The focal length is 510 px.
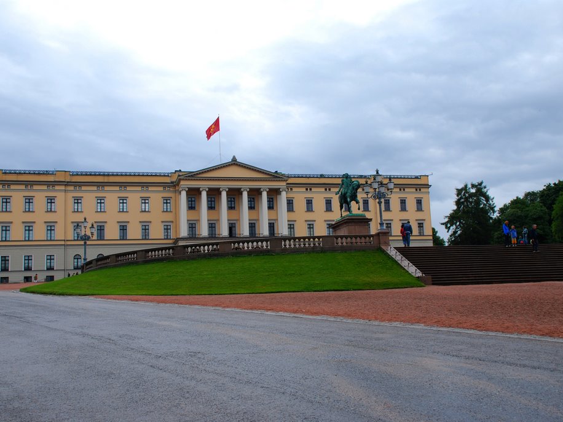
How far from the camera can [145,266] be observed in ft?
132

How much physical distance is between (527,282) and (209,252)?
22171 mm

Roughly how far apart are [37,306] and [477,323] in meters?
16.0

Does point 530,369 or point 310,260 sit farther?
point 310,260

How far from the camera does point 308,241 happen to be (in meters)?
38.4

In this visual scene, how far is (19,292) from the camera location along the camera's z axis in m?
38.4

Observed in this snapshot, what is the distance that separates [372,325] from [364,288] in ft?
46.9

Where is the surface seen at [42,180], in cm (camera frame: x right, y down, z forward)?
(-3672, -470, 7921)

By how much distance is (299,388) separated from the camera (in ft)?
22.1

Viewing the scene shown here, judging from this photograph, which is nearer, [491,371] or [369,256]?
[491,371]

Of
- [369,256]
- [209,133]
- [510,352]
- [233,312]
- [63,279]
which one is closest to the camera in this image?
[510,352]

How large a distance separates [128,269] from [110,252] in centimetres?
4280

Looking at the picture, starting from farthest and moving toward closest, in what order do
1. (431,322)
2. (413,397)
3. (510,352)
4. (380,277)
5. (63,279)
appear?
(63,279) → (380,277) → (431,322) → (510,352) → (413,397)

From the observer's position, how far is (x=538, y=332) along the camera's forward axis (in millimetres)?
11302

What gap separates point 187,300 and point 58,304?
5293 millimetres

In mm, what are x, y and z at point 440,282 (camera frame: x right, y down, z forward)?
(9345, 4233, 30182)

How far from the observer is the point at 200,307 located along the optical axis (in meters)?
19.0

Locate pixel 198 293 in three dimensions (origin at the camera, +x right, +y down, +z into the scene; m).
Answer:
(-4.38, 4.37, 27.33)

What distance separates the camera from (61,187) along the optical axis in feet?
262

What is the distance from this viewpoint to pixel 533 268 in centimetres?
3344

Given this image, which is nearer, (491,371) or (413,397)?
(413,397)

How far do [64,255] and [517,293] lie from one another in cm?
7163

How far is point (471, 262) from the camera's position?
34501 millimetres
